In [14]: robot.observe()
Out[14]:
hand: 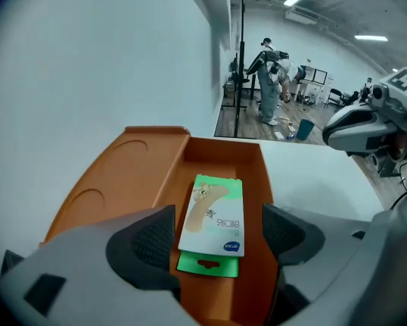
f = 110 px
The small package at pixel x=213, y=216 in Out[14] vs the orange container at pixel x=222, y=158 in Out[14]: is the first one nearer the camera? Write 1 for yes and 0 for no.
1
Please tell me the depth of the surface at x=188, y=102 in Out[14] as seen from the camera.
56.9 cm.
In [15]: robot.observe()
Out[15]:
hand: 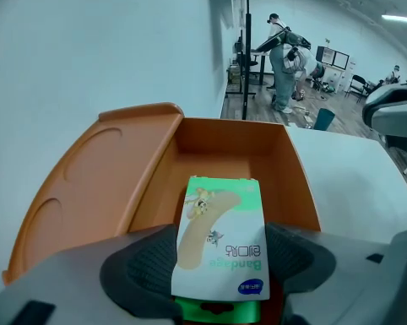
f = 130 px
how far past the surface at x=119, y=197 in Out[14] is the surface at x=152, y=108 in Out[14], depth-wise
16.8 cm.
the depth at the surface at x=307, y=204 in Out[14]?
16.4 cm.
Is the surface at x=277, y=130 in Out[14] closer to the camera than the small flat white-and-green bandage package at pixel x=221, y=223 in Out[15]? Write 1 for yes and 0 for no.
0
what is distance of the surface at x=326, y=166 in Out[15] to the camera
16.6 cm.
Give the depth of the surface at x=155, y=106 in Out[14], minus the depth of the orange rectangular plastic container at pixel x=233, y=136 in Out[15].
14.5 cm.
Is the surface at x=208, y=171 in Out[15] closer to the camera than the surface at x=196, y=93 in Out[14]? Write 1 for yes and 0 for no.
1
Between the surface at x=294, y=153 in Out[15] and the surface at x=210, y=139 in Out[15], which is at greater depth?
The surface at x=210, y=139 in Out[15].
